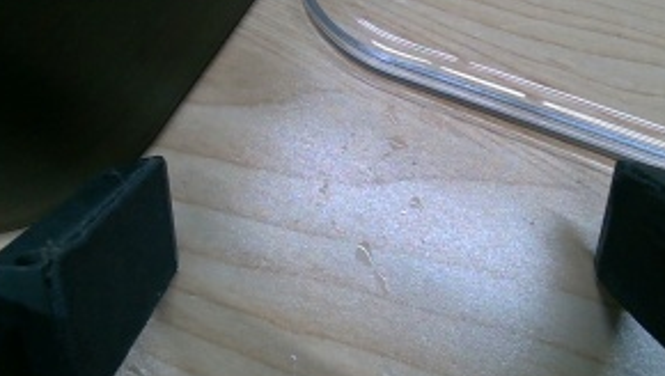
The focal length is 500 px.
(1) Straight-line distance, the point at 569,186 to the point at 338,212? Give it in cm. Reply in plain English.
Solution: My estimate is 4.9cm.
(2) I'm checking: the point at 544,283 further than 12cm from the camera? (yes/no)
Solution: No
(3) how far is it the point at 510,179 to the point at 514,347
Give it in cm. Reply in plain English.
Solution: Roughly 3.4cm.
